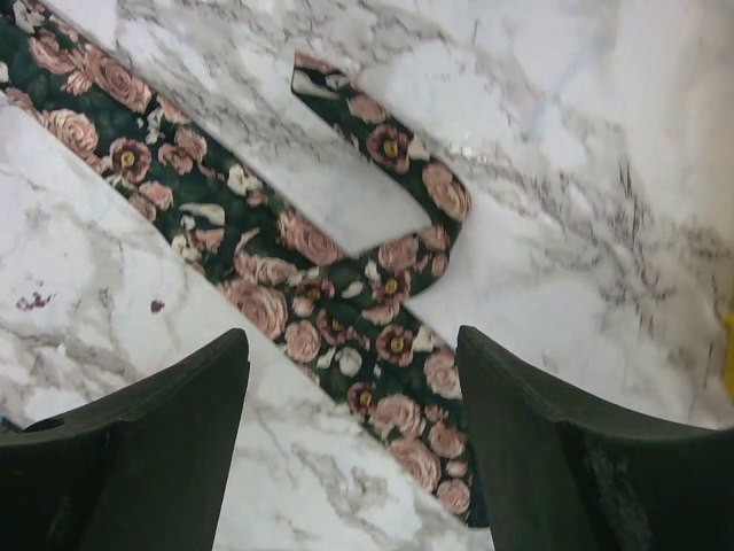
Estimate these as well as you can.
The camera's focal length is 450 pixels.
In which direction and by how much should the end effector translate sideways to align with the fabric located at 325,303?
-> left 1.9 cm
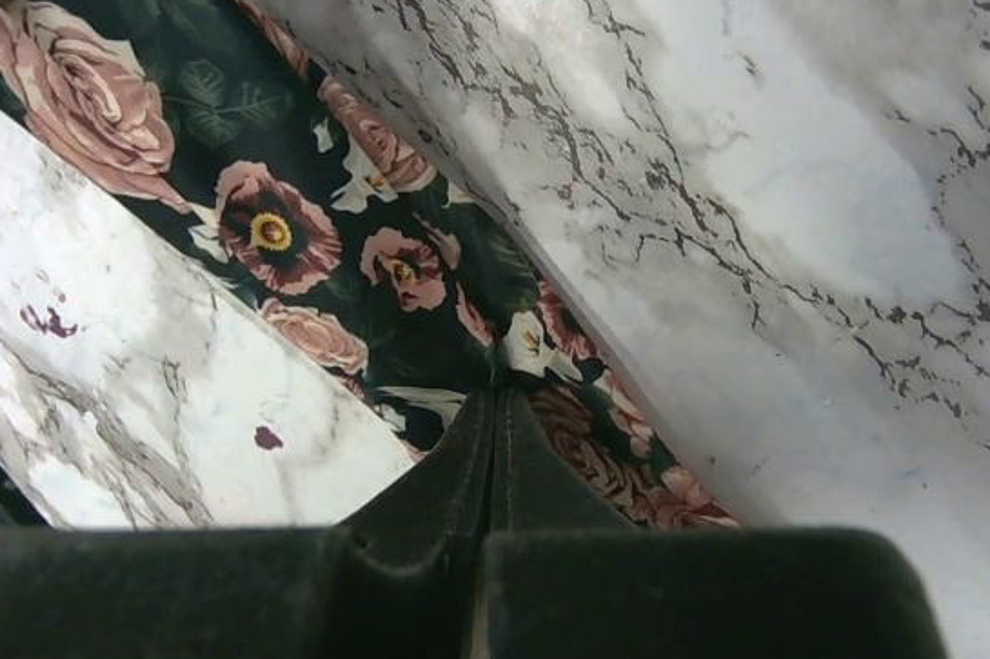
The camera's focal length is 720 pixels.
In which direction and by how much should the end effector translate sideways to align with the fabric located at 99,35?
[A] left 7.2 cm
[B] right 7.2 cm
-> [A] left 7.2 cm
